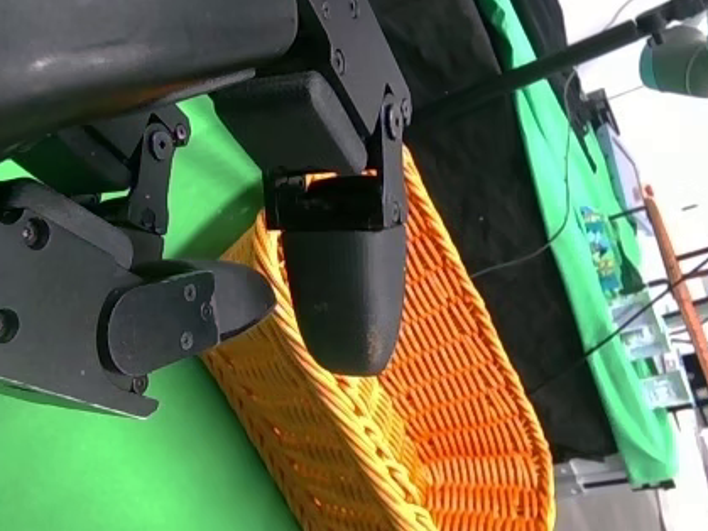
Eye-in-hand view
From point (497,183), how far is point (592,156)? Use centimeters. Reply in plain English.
52.5cm
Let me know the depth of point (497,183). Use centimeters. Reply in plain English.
Approximately 89.4cm.
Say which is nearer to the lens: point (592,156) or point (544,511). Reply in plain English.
point (544,511)
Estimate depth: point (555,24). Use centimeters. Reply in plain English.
Around 120.4cm.
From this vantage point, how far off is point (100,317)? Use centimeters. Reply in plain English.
Somewhere near 9.7cm.
